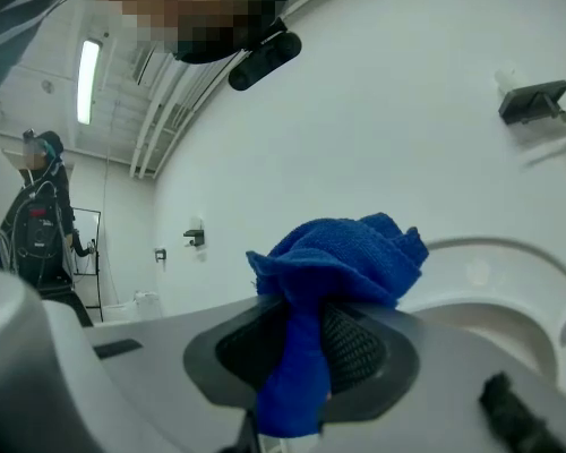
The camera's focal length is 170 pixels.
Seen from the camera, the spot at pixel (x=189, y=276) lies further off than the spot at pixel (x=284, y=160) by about 612mm.
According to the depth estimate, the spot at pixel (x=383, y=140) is 443mm from the camera.
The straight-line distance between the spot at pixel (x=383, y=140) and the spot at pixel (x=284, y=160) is 408mm.
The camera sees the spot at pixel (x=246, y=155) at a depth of 900mm.
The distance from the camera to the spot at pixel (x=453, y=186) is 314mm.
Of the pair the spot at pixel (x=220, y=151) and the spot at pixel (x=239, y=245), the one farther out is the spot at pixel (x=220, y=151).
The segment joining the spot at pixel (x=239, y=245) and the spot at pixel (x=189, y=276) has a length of 767mm.
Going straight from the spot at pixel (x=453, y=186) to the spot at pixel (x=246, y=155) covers 927mm.
